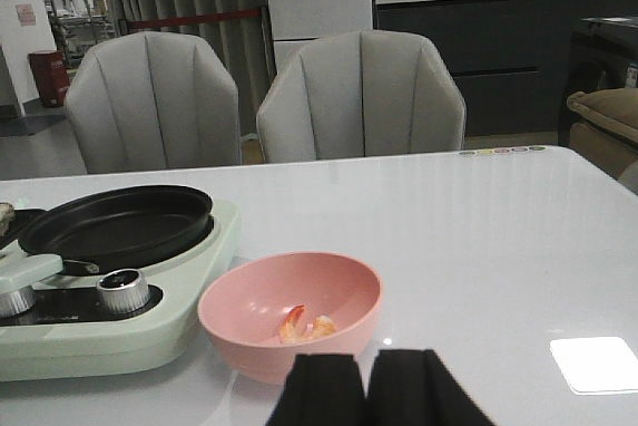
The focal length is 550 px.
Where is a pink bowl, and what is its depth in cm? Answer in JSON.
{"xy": [243, 308], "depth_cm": 43.1}
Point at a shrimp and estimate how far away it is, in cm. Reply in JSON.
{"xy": [323, 325], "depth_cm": 42.8}
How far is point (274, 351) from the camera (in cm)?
33.6
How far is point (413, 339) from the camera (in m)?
0.436
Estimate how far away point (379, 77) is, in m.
1.302
